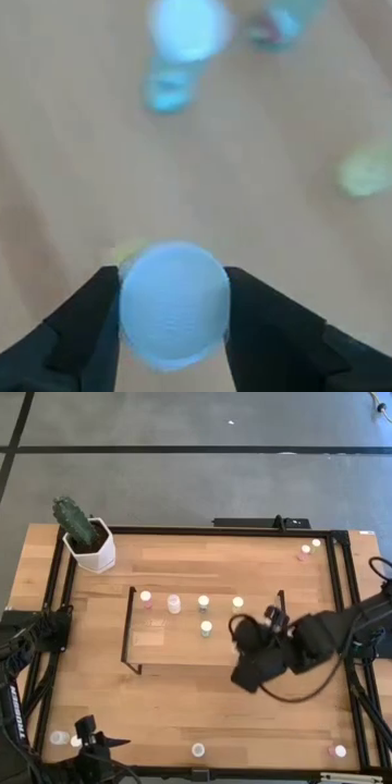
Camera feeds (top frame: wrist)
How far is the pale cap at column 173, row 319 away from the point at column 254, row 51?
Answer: 179 millimeters.
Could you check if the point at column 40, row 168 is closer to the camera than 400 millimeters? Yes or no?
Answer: Yes.
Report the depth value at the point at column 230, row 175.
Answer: 216 millimeters.
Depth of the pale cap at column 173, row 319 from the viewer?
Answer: 90 millimeters.
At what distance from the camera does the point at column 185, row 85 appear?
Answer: 202 millimeters.
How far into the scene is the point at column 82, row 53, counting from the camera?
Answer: 215 millimeters.
